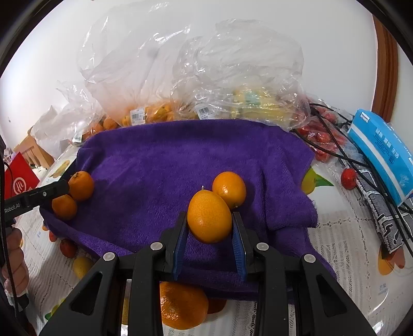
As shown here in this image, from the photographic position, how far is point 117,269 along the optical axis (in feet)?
0.189

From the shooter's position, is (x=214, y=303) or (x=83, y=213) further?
(x=83, y=213)

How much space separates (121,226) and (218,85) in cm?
22.7

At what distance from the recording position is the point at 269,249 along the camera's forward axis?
0.072m

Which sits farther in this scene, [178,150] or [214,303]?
[178,150]

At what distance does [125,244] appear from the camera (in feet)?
0.440

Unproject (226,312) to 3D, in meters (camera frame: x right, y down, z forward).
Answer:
(0.013, 0.106, 0.089)

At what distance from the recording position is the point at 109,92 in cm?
21.6

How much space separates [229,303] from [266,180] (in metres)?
0.127

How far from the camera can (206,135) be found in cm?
23.4

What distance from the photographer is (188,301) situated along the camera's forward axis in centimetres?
7.6

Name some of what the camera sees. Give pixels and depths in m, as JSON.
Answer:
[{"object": "orange fruit", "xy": [209, 216], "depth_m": 0.099}]

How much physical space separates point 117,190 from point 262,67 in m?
0.246

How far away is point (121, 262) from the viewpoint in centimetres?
6.4

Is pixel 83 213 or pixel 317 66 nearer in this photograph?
pixel 83 213

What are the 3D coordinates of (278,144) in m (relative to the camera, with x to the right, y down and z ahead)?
(0.083, -0.037, 0.175)

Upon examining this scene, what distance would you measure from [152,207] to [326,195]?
0.664ft

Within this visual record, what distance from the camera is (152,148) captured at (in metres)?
0.251
